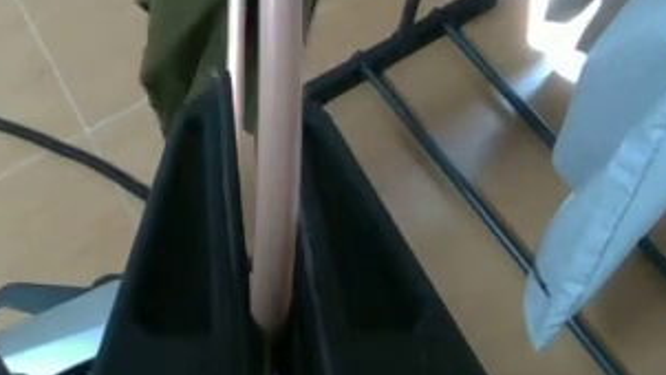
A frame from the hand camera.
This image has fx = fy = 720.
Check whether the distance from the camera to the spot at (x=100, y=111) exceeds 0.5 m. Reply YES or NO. YES
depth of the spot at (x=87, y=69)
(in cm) 117.5 cm
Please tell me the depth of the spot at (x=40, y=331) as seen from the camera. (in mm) 787 mm
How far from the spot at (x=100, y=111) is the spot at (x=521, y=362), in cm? 73.6 cm
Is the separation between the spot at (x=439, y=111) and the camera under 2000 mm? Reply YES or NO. YES
